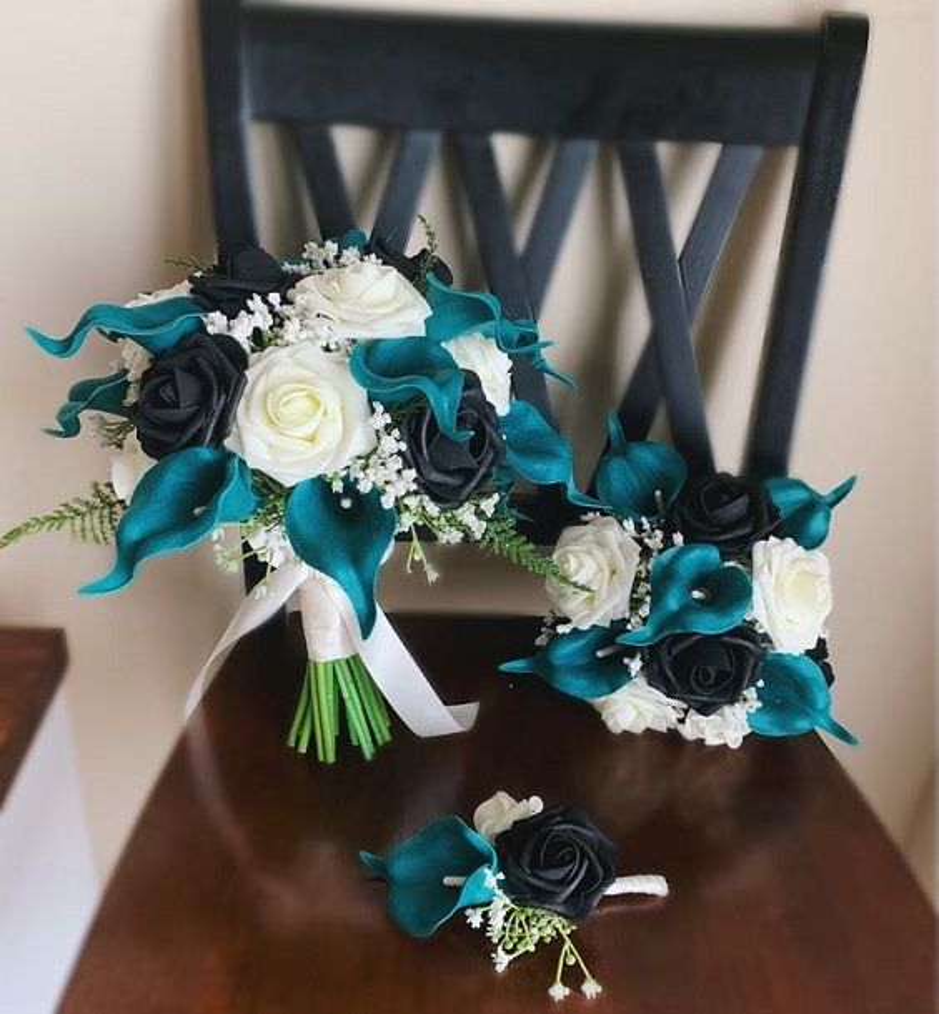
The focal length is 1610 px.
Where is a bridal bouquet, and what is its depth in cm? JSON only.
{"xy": [691, 603], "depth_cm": 92.1}
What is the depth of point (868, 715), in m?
1.213
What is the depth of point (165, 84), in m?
0.962
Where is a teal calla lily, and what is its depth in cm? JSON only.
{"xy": [178, 510], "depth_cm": 82.1}
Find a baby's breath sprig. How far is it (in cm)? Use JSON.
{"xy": [528, 938], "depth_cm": 82.6}
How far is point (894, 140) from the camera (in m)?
0.982
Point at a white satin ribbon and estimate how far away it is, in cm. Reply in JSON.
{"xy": [340, 643], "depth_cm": 92.9}
